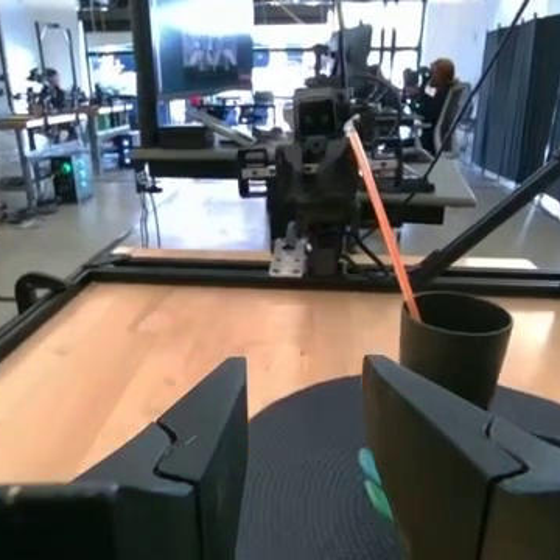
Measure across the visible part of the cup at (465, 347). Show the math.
Actual size ≈ 7.0 cm
Endpoints: (400, 327), (503, 359)
Size in the image = √((503 - 400)² + (359 - 327)²) = 108 px
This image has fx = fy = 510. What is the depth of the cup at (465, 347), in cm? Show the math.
Distance = focal length × actual size / size in the image = 510 × 7.0 / 108 = 33.1 cm
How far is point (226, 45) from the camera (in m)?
1.402
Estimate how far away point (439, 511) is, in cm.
7.3
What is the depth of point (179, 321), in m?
0.663
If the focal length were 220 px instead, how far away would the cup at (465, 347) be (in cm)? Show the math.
Distance = focal length × actual size / size in the image = 220 × 7.0 / 108 = 14.3 cm
